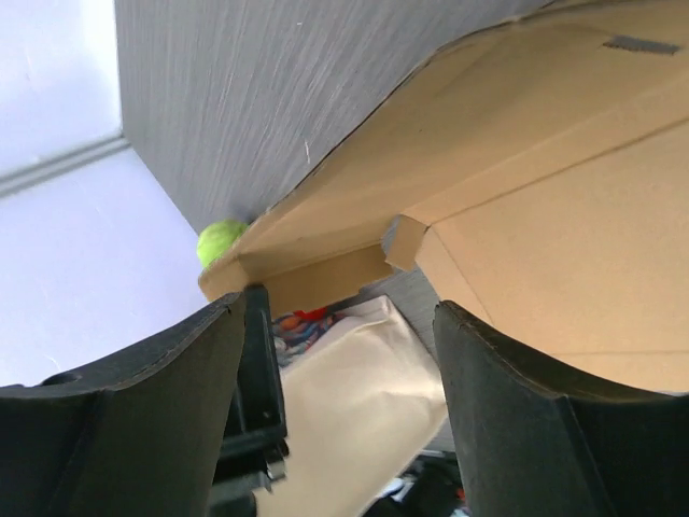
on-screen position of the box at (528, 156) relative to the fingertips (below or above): above
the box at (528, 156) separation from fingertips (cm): 16.2
